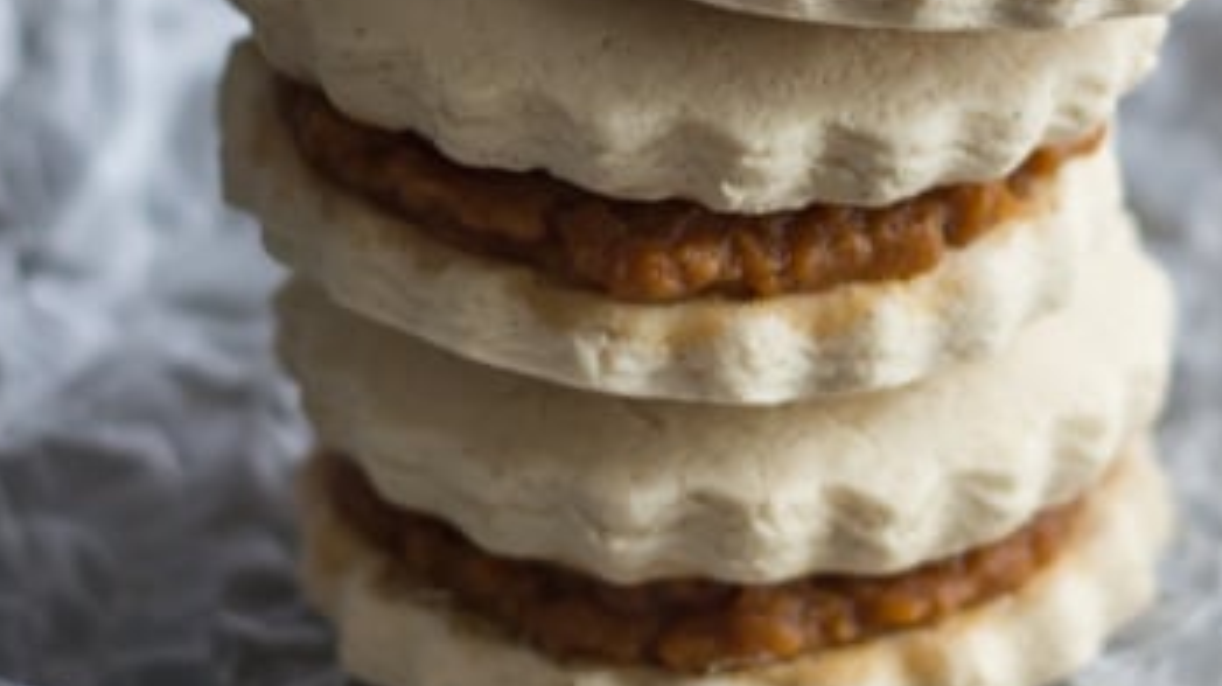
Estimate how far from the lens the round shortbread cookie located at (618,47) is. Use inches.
14.9
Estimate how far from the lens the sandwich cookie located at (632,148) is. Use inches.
14.8
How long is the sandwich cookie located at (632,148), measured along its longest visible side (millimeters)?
60
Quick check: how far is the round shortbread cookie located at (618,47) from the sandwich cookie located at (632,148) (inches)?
0.3
